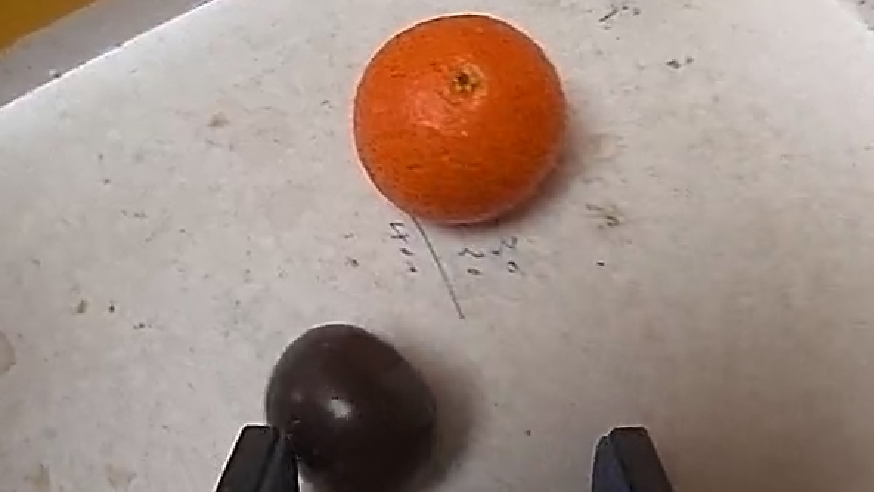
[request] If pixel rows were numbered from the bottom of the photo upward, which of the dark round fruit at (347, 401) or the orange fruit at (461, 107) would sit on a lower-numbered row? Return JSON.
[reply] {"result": "the dark round fruit"}
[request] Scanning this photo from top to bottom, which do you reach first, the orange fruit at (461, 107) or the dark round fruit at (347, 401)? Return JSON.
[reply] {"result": "the orange fruit"}
